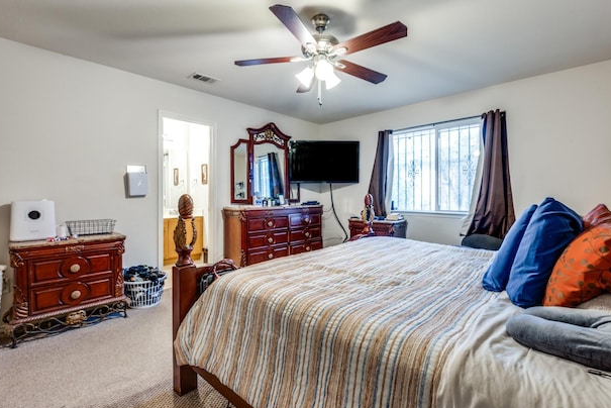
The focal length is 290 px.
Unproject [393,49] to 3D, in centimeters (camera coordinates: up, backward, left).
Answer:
(138, -257, -78)

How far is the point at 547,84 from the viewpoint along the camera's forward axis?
10.2ft

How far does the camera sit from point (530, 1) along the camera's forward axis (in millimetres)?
1897

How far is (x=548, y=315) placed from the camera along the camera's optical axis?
0.94 m

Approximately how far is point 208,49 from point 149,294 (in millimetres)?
2488

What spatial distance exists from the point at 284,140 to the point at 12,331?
379 centimetres

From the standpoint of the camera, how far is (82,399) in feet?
5.65

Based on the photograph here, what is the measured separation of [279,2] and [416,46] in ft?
4.22

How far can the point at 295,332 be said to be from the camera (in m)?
1.18

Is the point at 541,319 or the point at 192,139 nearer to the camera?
the point at 541,319

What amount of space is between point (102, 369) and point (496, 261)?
255cm

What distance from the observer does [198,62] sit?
9.36 feet

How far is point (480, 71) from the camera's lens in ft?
9.94

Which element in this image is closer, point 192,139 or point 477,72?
point 477,72

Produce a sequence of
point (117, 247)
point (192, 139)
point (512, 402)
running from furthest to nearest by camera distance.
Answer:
1. point (192, 139)
2. point (117, 247)
3. point (512, 402)

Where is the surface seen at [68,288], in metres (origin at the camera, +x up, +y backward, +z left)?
(-0.72, -2.51, 2.02)

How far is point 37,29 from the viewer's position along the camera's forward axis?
2320 mm

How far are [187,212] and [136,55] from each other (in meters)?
2.02

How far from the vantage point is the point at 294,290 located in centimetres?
136

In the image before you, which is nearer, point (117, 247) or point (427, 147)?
point (117, 247)

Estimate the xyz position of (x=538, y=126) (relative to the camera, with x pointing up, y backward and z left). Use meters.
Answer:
(0.86, -3.19, -2.59)

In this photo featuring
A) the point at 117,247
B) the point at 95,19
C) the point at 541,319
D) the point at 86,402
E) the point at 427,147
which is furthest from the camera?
the point at 427,147

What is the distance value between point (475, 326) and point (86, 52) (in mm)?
3605
